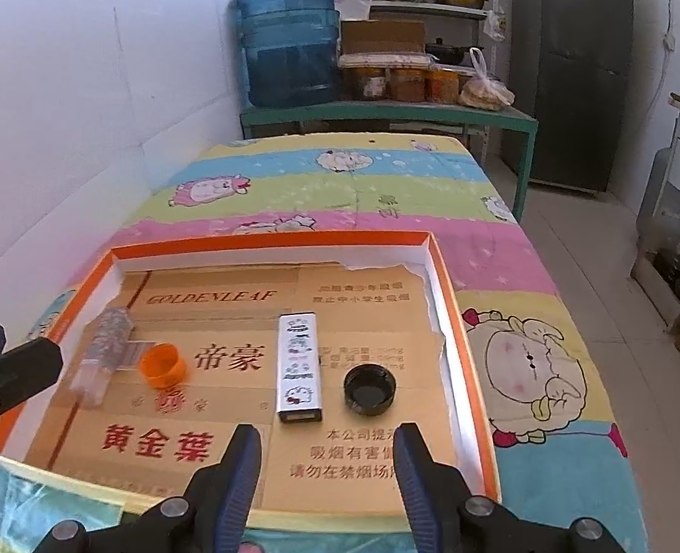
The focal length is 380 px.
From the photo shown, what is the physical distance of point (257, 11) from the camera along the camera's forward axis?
82.0cm

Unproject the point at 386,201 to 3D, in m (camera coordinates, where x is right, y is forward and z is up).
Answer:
(0.054, 0.445, 0.090)

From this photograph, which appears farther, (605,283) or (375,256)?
(605,283)

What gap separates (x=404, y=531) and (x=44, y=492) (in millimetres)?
217

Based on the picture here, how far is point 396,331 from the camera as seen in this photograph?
26.0 cm

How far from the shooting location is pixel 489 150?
7.166 feet

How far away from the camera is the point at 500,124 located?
91.6 cm

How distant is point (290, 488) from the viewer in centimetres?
17.0

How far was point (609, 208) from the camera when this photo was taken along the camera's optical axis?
1.755 meters

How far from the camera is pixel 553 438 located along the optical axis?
0.186 metres

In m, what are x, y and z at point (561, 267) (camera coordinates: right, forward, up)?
(0.833, 1.266, 0.062)

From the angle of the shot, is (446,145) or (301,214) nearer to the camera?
(301,214)

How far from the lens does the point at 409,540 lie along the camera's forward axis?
0.146 m

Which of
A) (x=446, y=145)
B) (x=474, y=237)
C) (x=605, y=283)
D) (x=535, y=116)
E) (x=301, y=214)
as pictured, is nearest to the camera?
(x=474, y=237)

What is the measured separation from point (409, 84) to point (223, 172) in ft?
2.144

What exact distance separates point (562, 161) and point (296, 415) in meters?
2.132

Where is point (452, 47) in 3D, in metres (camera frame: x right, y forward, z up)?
(0.609, 1.753, 1.279)

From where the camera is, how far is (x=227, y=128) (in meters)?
0.868

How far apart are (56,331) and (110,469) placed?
131mm

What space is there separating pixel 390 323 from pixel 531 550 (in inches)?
8.35

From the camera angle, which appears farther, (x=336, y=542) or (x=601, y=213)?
(x=601, y=213)

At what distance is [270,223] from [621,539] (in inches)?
16.06

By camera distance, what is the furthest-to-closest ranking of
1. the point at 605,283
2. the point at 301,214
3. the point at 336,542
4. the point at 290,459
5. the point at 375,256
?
1. the point at 605,283
2. the point at 301,214
3. the point at 375,256
4. the point at 290,459
5. the point at 336,542
